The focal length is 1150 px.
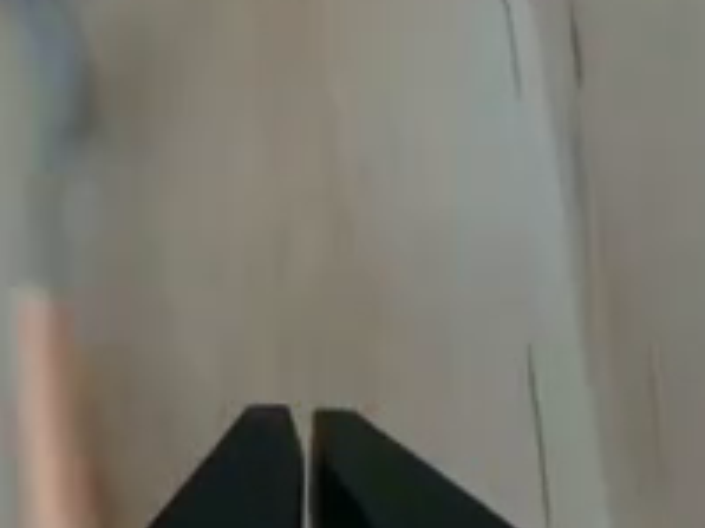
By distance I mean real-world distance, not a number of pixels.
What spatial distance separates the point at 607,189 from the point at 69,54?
0.390 feet

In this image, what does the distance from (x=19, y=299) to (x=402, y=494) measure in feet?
0.599

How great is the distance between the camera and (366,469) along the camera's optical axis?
0.300 ft

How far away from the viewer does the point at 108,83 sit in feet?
0.819

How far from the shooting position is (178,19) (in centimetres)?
24.9

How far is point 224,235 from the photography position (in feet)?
0.811

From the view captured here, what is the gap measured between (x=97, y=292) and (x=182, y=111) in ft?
0.144

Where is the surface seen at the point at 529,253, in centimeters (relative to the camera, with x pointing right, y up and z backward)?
(3.5, 0.2, -24.2)

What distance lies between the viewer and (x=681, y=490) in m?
0.239

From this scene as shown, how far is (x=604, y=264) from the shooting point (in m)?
0.241

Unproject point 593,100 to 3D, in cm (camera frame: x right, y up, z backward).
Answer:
(4.8, 3.3, -24.1)

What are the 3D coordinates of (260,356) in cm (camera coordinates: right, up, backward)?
(-2.1, -2.0, -24.6)

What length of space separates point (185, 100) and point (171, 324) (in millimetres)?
49

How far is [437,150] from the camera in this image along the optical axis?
0.244 meters

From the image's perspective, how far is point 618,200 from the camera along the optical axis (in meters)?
0.241

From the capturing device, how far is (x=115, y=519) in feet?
0.815

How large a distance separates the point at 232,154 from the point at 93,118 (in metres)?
0.032

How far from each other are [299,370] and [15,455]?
0.220ft
